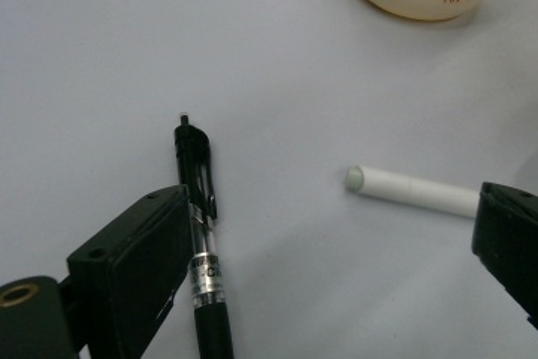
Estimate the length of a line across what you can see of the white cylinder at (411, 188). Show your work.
Physical size ≈ 1.2 cm
Endpoints: (409, 203), (414, 178)
Size in pixels = √((414 − 409)² + (203 − 178)²) = 25 px
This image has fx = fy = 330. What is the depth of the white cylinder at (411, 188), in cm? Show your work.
Distance from the camera = focal length × physical size / size in pixels = 330 × 1.2 / 25 = 15.8 cm
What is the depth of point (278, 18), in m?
0.221
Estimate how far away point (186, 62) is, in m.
0.195
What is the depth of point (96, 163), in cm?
15.7
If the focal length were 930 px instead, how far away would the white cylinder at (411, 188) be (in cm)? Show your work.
Distance from the camera = focal length × physical size / size in pixels = 930 × 1.2 / 25 = 44.6 cm
